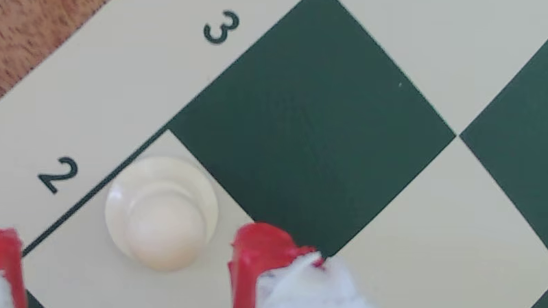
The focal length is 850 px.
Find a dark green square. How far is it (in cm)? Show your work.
Position in the image: (310, 123)
Endpoints: (236, 201), (391, 60)
Size in pixels = sqrt((391 - 236)**2 + (201 - 60)**2) = 210 px
Physical size ~ 3.6 cm
Distance from the camera = focal length * physical size / size in pixels = 850 * 3.6 / 210 = 14.6 cm
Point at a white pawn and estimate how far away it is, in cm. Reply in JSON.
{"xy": [160, 212], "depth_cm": 13.3}
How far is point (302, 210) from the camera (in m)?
0.142
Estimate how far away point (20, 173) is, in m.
0.141
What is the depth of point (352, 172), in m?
0.142
